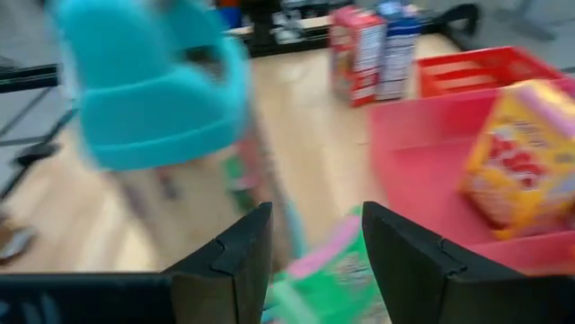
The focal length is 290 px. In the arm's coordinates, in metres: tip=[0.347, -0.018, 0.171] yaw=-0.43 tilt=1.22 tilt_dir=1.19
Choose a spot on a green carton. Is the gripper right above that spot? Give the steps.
Green carton: pixel (328, 279)
Where the gripper would land: (322, 280)
Offset right in the image ≈ 0.003 m
Offset up in the image ≈ 0.000 m
Image right, in the arm's axes = (cos(yaw), sin(yaw)) = (cos(-0.43), sin(-0.43)) = (0.909, -0.417)
Image up, in the arm's axes = (-sin(yaw), cos(yaw)) = (0.417, 0.909)
Move = offset right × image right + offset up × image up = 0.003 × (0.909, -0.417) + 0.000 × (0.417, 0.909) = (0.003, -0.001) m
Target = tip + move = (0.347, -0.018) + (0.003, -0.001) = (0.350, -0.019) m
Length of the move = √(0.003² + (-0.001)²) = 0.003 m
Lined up (within 0.02 m)? 0.003 < 0.02, so yes
